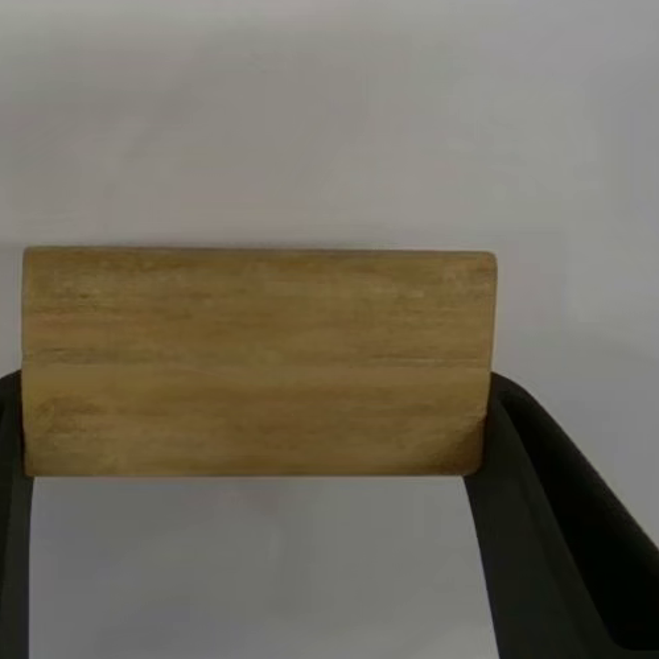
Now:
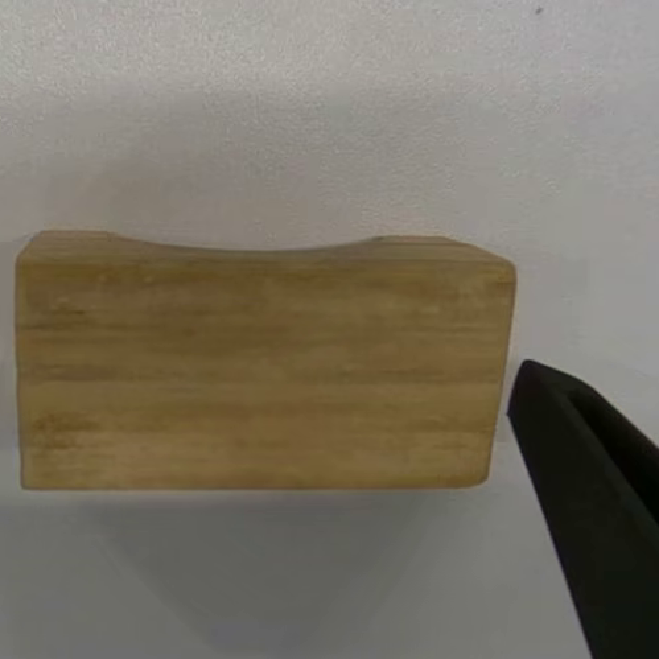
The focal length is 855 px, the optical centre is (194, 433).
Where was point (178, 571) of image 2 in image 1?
hidden
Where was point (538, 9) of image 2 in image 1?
out of view
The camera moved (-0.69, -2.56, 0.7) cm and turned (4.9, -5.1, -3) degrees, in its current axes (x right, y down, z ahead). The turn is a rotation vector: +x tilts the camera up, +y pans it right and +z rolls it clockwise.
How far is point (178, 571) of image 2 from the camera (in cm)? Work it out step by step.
In image 1: hidden, so can't triangulate
Depth ≈ 13.8 cm
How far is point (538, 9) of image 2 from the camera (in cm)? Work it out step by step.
In image 1: out of view, so can't triangulate
Depth ≈ 11.4 cm
